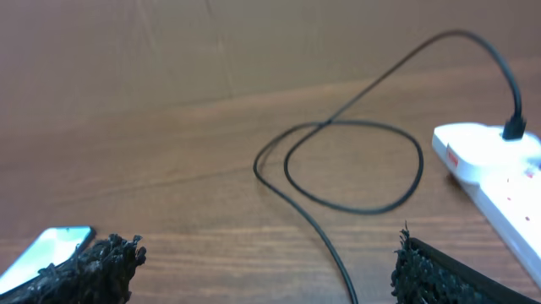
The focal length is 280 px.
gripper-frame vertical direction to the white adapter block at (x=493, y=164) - Down.
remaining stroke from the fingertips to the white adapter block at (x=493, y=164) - 14 cm.
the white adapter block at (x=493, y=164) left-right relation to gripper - Right.
